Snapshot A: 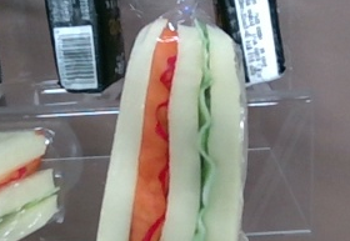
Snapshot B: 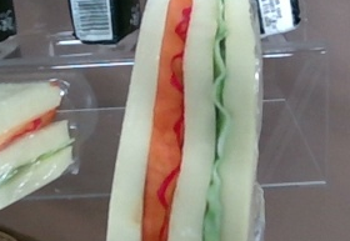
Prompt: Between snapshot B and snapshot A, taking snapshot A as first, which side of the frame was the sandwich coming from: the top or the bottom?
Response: the bottom

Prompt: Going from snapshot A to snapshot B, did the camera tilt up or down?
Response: down

